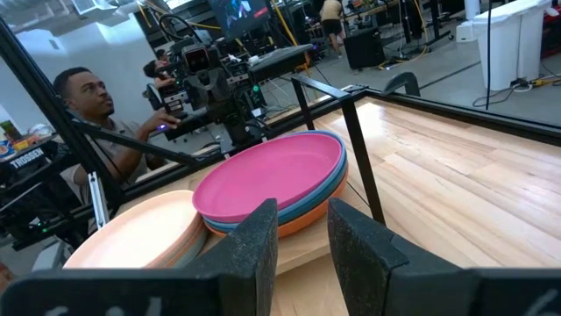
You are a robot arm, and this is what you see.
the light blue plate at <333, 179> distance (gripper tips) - 194 millimeters
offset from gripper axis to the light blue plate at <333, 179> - 46 millimeters to the right, then 68 millimeters down
